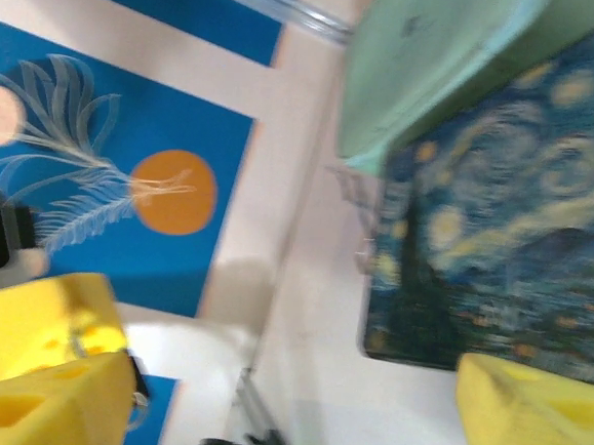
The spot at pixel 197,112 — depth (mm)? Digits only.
772
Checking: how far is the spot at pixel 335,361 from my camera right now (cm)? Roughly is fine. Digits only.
51
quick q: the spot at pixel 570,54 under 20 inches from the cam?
Yes.
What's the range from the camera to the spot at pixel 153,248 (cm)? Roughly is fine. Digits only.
75
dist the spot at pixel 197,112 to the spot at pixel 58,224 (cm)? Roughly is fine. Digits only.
32
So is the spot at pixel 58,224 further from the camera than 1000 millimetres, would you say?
No.
